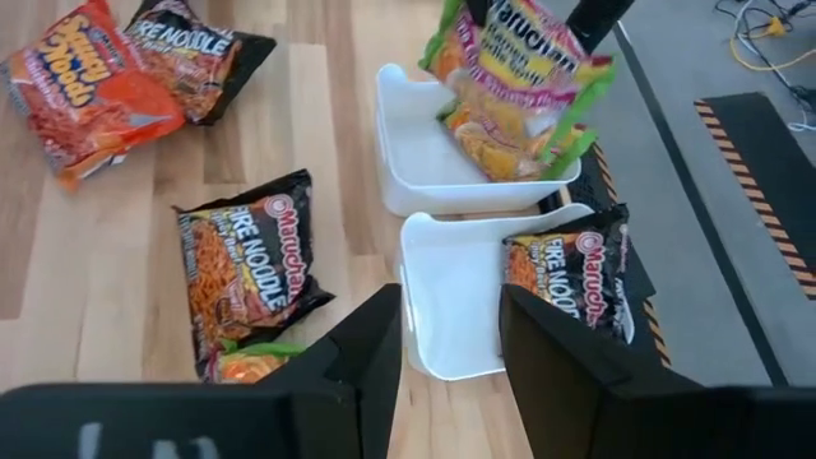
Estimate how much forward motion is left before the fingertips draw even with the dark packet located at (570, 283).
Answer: Along the gripper's pointing direction, the dark packet located at (570, 283) lies ahead of the fingertips by 23.2 centimetres.
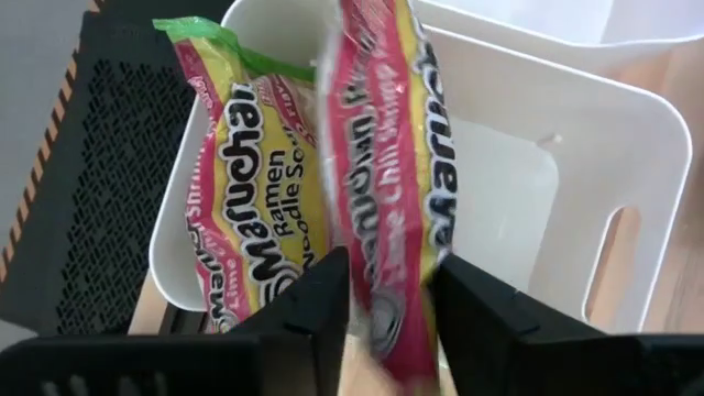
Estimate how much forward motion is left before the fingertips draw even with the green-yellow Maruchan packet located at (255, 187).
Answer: Along the gripper's pointing direction, the green-yellow Maruchan packet located at (255, 187) lies ahead of the fingertips by 3.0 centimetres.
